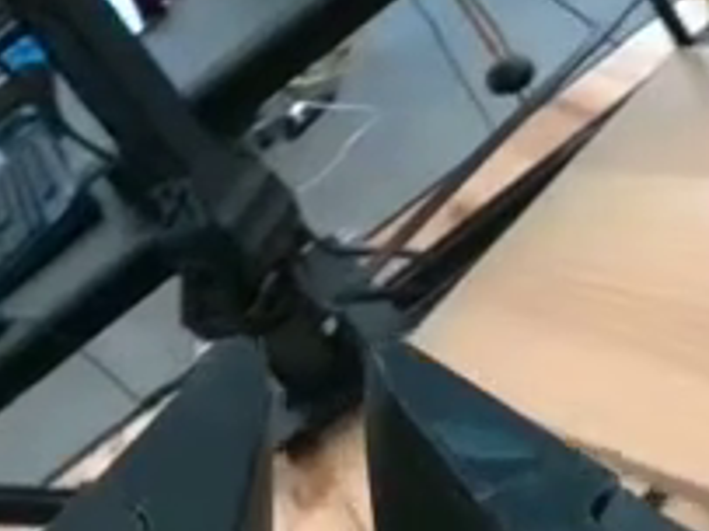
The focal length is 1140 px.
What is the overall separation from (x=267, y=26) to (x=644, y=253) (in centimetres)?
67.5

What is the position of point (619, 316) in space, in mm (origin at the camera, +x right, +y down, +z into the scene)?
(87, 16, 392)

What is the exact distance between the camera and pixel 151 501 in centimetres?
7.1

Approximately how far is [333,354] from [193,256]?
11.4 cm

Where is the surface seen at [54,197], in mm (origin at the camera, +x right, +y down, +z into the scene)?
(-323, -73, 1182)

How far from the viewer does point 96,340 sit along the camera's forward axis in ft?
3.43

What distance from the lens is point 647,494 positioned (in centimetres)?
33.8

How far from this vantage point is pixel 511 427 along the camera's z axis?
88mm

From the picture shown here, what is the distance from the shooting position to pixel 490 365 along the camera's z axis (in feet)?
1.35

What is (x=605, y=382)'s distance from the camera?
368 mm

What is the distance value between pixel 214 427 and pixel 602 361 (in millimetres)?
307

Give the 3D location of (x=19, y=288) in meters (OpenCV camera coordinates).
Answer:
(-0.341, 0.023, 1.118)

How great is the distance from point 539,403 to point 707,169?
0.376 feet

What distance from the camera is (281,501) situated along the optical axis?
27.50 inches

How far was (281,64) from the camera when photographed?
102.0 cm

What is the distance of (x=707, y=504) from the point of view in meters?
0.32

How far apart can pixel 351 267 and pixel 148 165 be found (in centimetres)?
20.1
